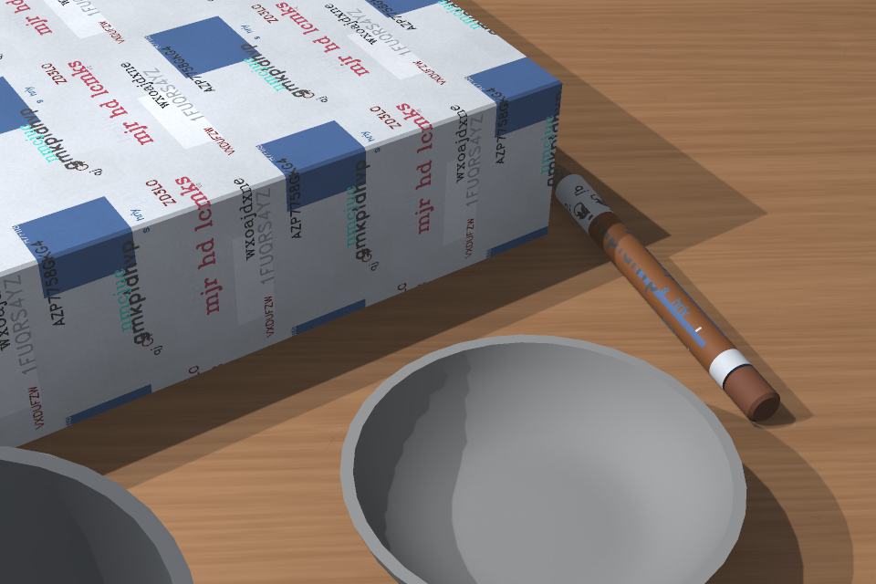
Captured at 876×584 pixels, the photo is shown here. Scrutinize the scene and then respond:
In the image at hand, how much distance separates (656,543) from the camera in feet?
1.143

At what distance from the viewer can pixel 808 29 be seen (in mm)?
553

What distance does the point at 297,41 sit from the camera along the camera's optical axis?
0.426 m

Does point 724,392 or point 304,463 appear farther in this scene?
point 724,392

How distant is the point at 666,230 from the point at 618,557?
13.7 cm

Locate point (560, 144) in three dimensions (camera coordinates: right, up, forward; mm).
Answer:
(40, 49, 488)

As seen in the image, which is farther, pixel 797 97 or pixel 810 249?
pixel 797 97

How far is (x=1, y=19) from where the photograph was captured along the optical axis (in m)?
0.430

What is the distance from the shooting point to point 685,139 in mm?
493

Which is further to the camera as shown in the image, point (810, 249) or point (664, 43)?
point (664, 43)

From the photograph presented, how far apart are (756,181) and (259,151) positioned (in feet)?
0.575

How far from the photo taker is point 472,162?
0.411 metres

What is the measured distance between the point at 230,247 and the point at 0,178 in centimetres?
5.9

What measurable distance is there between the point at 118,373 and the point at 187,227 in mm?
44

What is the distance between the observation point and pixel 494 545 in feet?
1.142

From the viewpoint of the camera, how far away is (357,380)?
0.396 m

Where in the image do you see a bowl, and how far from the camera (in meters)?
[541, 469], 0.368 meters

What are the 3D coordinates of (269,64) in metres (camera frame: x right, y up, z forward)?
(-0.047, 0.064, 0.416)
